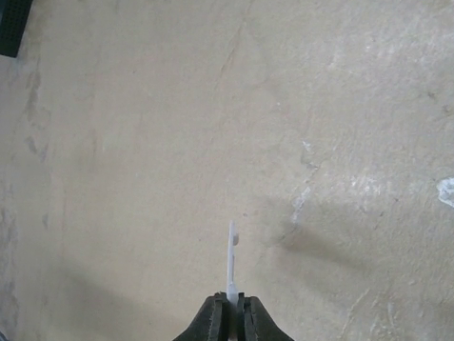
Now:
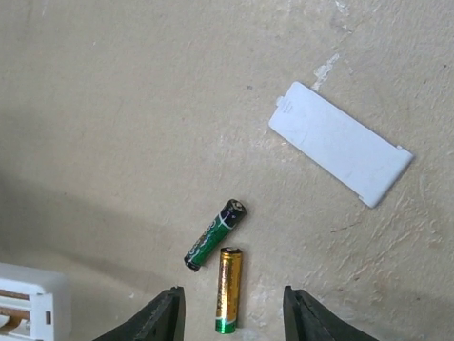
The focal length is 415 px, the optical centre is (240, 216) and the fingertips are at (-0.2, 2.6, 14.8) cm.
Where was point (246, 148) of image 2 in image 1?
[247, 268]
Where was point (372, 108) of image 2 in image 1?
[341, 237]
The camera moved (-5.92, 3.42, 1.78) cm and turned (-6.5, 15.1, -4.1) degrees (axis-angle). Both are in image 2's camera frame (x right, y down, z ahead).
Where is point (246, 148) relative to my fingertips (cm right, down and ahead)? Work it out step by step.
In image 1: (247, 268)
Lens distortion: small
Without the rotation = (247, 268) rotated by (6.5, -15.1, 4.1) degrees = (134, 218)
Disparity in x = 134 - 246 = -112 px
Pixels from centre = 134 - 240 = -106 px
Depth = (focal length × move right - pixels from centre × move ahead) / disparity = (415 × (-5.92) - (-106) × 1.78) / (-112) = (-2456.8 - (-188.68)) / (-112) = -2268.12 / (-112) = 20.3 cm
Right of the camera = (x - centre x) × depth / focal length = (246 - 240) × 20.3 / 415 = 0.3 cm
Down from the camera = (y - centre y) × depth / focal length = (148 - 216) × 20.3 / 415 = -3.3 cm
Offset = (right, down, depth) - fingertips = (0.3, -3.3, 20.3) - (-0.2, 2.6, 14.8) = (0.5, -5.9, 5.5) cm
Would closing now pinch that exact spot? no
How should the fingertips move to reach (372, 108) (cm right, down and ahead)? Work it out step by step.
In image 1: (341, 237)
Lens distortion: small
Without the rotation = (341, 237) rotated by (6.5, -15.1, 4.1) degrees = (230, 193)
Disparity in x = 230 - 372 = -142 px
Pixels from centre = 230 - 240 = -10 px
Depth = (focal length × move right - pixels from centre × move ahead) / disparity = (415 × (-5.92) - (-10) × 1.78) / (-142) = (-2456.8 - (-17.8)) / (-142) = -2439 / (-142) = 17.2 cm
Right of the camera = (x - centre x) × depth / focal length = (372 - 240) × 17.2 / 415 = 5.5 cm
Down from the camera = (y - centre y) × depth / focal length = (108 - 216) × 17.2 / 415 = -4.5 cm
Offset = (right, down, depth) - fingertips = (5.5, -4.5, 17.2) - (-0.2, 2.6, 14.8) = (5.7, -7.1, 2.4) cm
Would closing now pinch that exact spot? no
